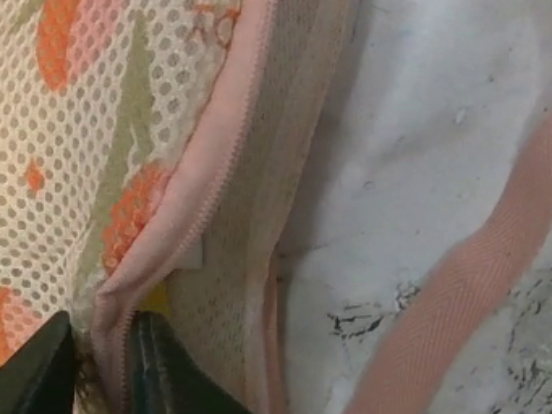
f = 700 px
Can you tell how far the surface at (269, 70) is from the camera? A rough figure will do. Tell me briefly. About 14 cm from the camera.
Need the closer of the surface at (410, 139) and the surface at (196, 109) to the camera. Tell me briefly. Should be the surface at (196, 109).
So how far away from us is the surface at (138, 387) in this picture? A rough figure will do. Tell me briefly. Close to 10 cm.
